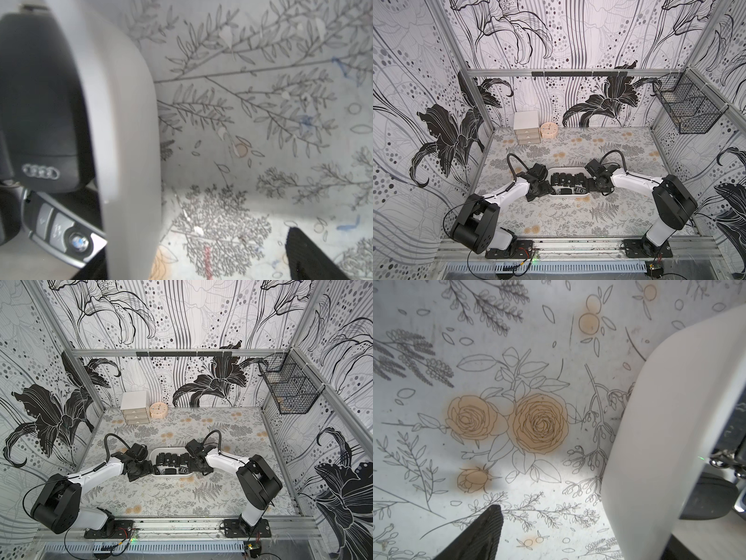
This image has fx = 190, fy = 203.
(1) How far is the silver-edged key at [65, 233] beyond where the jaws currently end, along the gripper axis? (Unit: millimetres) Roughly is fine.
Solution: 5 millimetres
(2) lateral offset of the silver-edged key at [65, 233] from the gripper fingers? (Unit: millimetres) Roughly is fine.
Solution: left by 78 millimetres
